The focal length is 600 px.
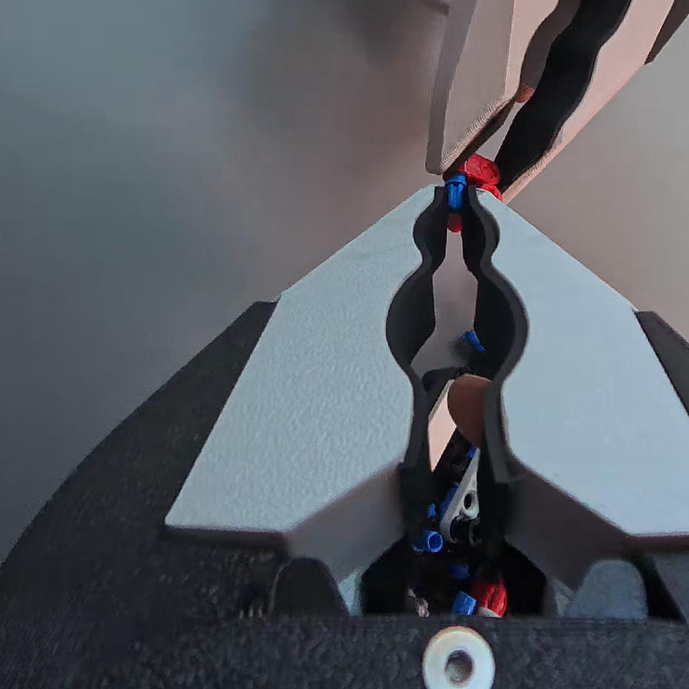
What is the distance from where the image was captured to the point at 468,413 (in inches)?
5.58

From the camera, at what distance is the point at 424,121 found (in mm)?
208

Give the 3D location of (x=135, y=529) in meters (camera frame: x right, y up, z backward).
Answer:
(-0.021, -0.018, -0.073)

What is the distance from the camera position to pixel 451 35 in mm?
132

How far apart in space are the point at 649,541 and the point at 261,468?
44 millimetres

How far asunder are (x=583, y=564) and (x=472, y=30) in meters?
0.113

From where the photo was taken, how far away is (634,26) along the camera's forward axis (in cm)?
14.3

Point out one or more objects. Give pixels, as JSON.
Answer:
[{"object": "blue pin", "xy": [455, 195]}]

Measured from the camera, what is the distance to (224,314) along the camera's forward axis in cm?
16.8

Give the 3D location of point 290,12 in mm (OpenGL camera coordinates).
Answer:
(-17, 107, -185)

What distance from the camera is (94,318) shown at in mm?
154

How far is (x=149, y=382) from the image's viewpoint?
15.9 cm

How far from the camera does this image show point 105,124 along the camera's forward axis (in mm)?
158
